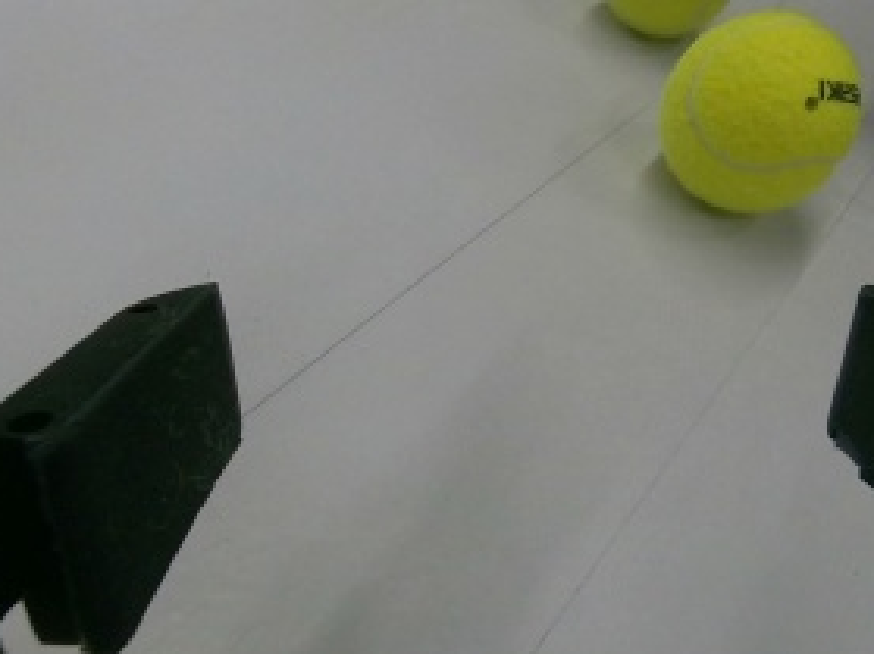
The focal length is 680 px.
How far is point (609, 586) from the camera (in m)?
0.16
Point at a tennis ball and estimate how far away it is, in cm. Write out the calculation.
Position in the image: (762, 95)
Opposite edges: (662, 111), (859, 111)
Apparent span = 859 − 662 = 197 px
True span ≈ 6.2 cm
Depth = focal length × true span / apparent span = 680 × 6.2 / 197 = 21.4 cm
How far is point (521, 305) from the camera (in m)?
0.21
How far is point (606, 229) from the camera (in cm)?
23.8
